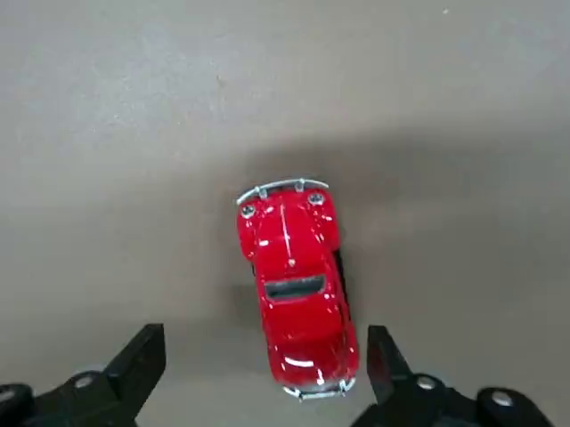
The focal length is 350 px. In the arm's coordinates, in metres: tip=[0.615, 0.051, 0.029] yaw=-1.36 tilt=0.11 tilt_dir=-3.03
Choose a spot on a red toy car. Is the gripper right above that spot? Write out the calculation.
Red toy car: pixel (295, 286)
Spot straight below the gripper: (268, 330)
Gap right in the picture ≈ 0.013 m
Gap up in the picture ≈ 0.022 m
Picture right, in the arm's axes = (cos(yaw), sin(yaw)) = (cos(-1.36), sin(-1.36)) = (0.209, -0.978)
Picture up, in the arm's axes = (-sin(yaw), cos(yaw)) = (0.978, 0.209)
Move = gap right · picture right + gap up · picture up = 0.013 · (0.209, -0.978) + 0.022 · (0.978, 0.209) = (0.024, -0.008) m
Goal = tip + move = (0.615, 0.051) + (0.024, -0.008) = (0.639, 0.043) m
Length of the move = √(0.024² + (-0.008)²) = 0.025 m
Lined up (within 0.02 m)? 0.025 ≥ 0.02, so no
